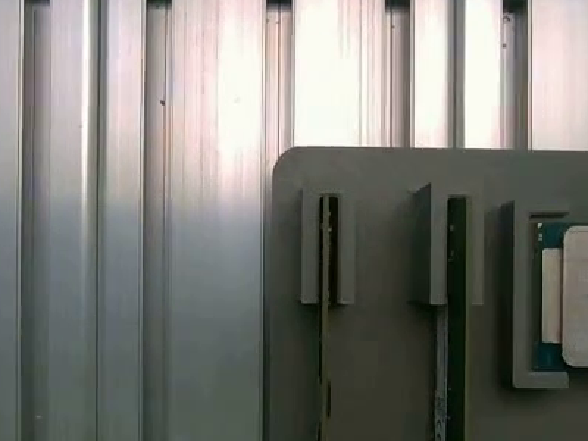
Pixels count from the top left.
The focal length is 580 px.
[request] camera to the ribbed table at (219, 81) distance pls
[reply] ~19.9cm
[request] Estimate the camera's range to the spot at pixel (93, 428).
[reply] ~18.6cm
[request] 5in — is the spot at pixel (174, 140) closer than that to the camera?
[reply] no
